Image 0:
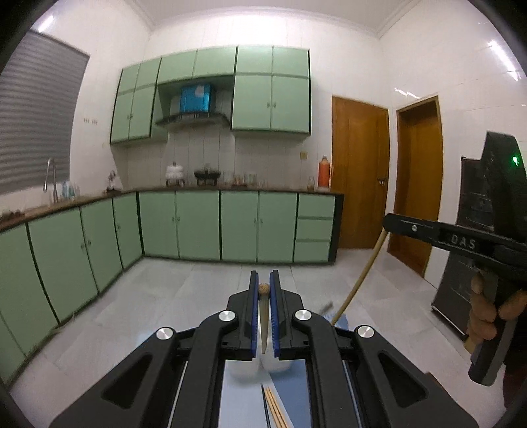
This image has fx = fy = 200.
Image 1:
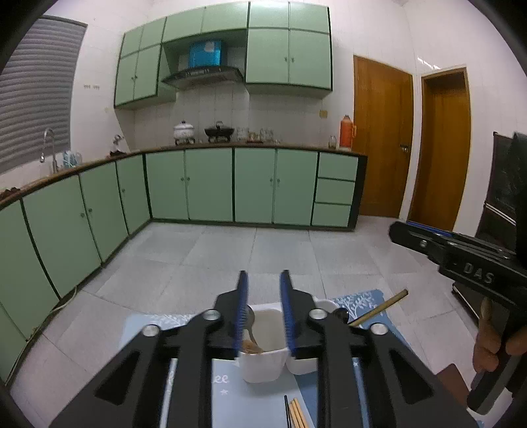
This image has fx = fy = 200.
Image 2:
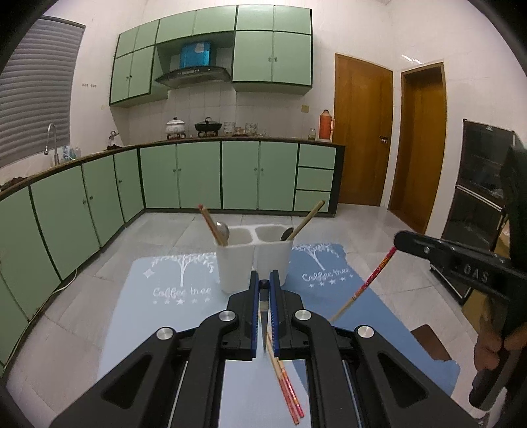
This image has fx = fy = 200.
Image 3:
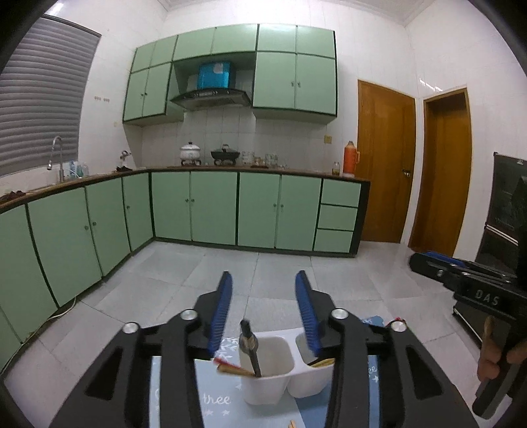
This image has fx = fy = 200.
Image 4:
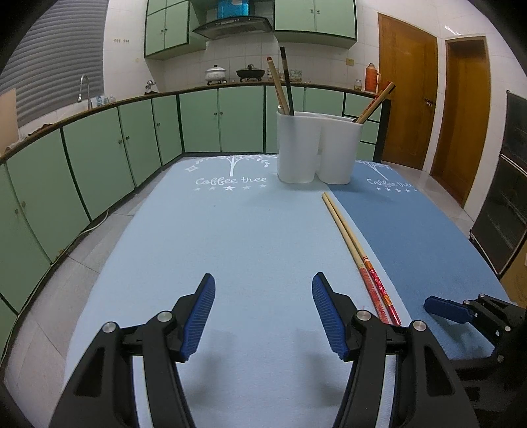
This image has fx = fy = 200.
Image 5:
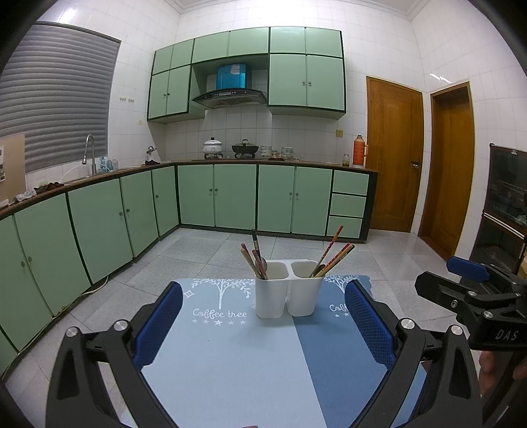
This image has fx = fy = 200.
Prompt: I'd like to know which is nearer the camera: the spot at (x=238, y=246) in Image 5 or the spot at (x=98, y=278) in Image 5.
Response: the spot at (x=98, y=278) in Image 5

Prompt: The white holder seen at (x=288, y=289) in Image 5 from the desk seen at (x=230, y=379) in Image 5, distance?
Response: approximately 0.23 m

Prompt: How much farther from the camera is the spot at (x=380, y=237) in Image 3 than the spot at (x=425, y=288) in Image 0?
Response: 0.91 m

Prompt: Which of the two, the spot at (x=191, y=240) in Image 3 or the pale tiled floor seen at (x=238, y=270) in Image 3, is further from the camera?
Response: the spot at (x=191, y=240) in Image 3

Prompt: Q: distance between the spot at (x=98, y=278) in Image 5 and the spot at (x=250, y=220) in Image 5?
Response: approximately 1.58 m

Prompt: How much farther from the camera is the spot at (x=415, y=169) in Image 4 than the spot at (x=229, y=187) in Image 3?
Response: 0.35 m

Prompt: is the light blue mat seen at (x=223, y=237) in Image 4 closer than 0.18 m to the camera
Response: no

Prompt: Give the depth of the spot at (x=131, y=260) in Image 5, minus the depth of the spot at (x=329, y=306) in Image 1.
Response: 1.26 m

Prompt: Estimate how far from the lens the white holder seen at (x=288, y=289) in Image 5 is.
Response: approximately 0.44 m

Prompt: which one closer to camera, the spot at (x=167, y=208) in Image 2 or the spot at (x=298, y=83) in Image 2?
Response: the spot at (x=298, y=83) in Image 2

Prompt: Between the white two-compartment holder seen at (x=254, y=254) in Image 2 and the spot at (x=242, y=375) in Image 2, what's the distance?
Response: approximately 0.22 m

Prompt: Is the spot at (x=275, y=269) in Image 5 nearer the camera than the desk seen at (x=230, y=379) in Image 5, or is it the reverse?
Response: the desk seen at (x=230, y=379) in Image 5

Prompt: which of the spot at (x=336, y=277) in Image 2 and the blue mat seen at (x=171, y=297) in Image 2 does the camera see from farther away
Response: the spot at (x=336, y=277) in Image 2

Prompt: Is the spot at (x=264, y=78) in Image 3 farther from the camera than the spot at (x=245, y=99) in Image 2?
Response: no

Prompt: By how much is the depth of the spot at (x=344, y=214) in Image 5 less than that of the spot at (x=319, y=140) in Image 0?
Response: 0.34 m

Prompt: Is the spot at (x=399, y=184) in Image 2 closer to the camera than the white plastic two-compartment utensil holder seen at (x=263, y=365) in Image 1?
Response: no

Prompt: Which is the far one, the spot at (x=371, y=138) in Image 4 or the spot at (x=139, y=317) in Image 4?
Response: the spot at (x=371, y=138) in Image 4

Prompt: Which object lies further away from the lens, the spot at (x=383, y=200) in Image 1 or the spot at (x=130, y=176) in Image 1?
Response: the spot at (x=383, y=200) in Image 1

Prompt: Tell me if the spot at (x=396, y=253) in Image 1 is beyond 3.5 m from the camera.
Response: no

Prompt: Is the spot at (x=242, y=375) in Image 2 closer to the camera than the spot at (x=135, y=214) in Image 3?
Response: yes

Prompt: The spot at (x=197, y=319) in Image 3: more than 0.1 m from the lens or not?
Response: no

